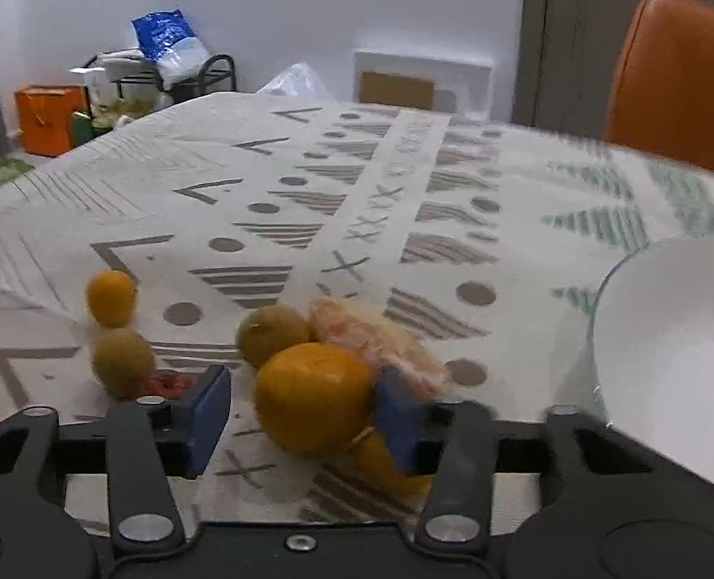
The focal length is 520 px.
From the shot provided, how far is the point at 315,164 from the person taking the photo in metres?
0.361

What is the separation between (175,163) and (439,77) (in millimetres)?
1375

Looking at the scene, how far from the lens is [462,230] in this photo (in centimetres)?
28.3

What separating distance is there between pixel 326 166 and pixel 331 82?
1478mm

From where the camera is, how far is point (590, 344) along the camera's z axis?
166 millimetres

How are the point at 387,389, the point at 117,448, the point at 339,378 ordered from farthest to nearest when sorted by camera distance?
1. the point at 339,378
2. the point at 387,389
3. the point at 117,448

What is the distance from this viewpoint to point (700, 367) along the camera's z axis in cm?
19.6

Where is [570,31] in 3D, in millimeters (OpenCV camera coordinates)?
(667, -756, 1342)

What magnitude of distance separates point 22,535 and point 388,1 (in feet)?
5.651

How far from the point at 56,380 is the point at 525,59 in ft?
5.234

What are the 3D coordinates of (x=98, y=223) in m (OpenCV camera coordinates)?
(-0.153, -0.038, 0.282)

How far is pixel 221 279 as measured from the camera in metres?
0.243

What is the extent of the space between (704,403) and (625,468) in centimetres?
15.0

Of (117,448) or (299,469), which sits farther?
(299,469)

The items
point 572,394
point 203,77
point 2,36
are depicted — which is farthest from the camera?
point 2,36

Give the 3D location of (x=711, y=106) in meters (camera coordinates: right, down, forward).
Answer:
(0.487, -0.232, 0.553)

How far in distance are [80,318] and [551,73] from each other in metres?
1.573

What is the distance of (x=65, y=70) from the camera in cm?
202.1

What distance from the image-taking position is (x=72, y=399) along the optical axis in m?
0.183

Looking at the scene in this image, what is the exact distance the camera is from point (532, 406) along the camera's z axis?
18.9 centimetres

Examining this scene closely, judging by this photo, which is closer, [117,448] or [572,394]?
[117,448]

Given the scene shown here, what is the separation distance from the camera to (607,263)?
0.264 meters

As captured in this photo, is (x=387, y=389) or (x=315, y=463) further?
(x=315, y=463)
